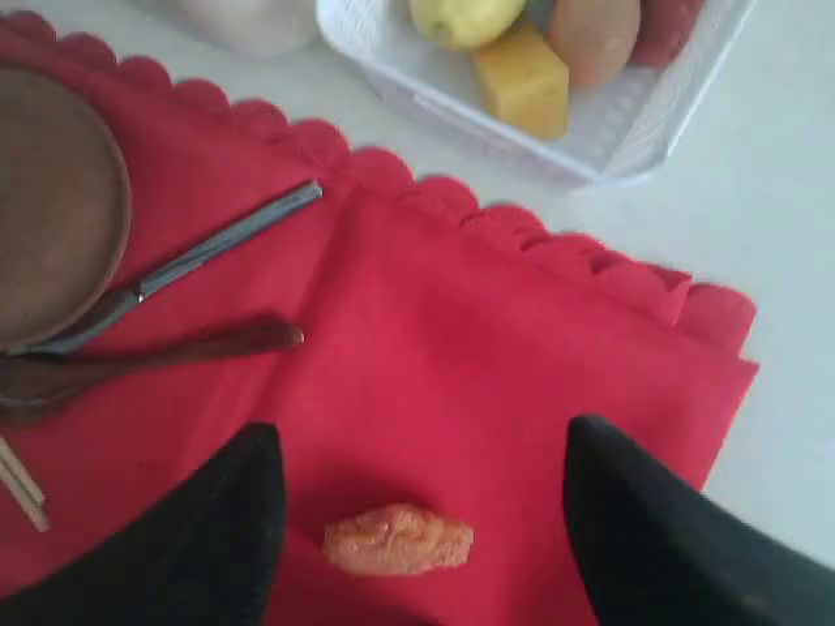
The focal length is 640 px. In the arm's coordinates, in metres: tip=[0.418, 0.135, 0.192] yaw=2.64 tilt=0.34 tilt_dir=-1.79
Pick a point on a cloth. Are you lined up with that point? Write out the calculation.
Cloth: at (458, 339)
Going straight down, the gripper lands at: (450, 343)
Error right in the image ≈ 0.004 m
Error up in the image ≈ 0.002 m
Image right, in the arm's axes = (cos(yaw), sin(yaw)) = (cos(2.64), sin(2.64)) = (-0.877, 0.481)
Image up, in the arm's axes = (-sin(yaw), cos(yaw)) = (-0.481, -0.877)
Move = error right × image right + error up × image up = 0.004 × (-0.877, 0.481) + 0.002 × (-0.481, -0.877) = (-0.004, 0.000) m
New position = tip + move = (0.418, 0.135) + (-0.004, 0.000) = (0.414, 0.135) m
Length of the move = √((-0.004)² + 0.000²) = 0.004 m
Lined up (within 0.02 m)? 0.004 < 0.02, so yes
